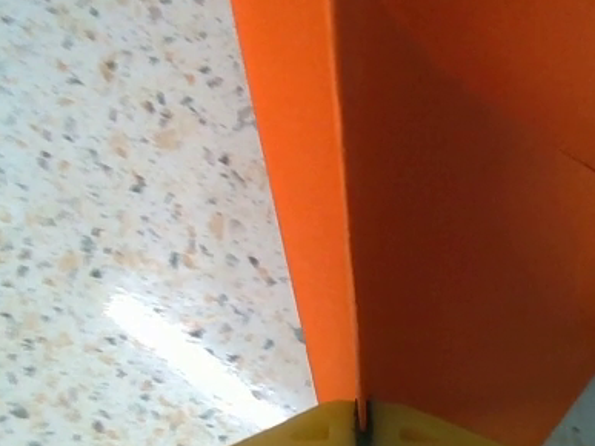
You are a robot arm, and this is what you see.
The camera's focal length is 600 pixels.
Q1. Estimate depth: the table at pixel (172, 351). Tell me briefly.
A1. Approximately 0.126m.

Q2. What distance is the spot at (355, 136) from the camera at? Tell me briefly.
A2. About 0.105m from the camera.

Q3. How far is the spot at (226, 106) from where the picture was taken? Tell me briefly.
A3. About 0.119m from the camera.

Q4. How far is the spot at (294, 437) from me, looking through this camera? Tell me briefly.
A4. 0.078m from the camera.

Q5. need distance the table at pixel (172, 351) to the spot at (454, 439)
Tell me briefly.
A5. Close to 0.068m.

Q6. Please tell me the depth of the spot at (362, 100) as seen from the camera. Tell me briefly.
A6. 0.104m.

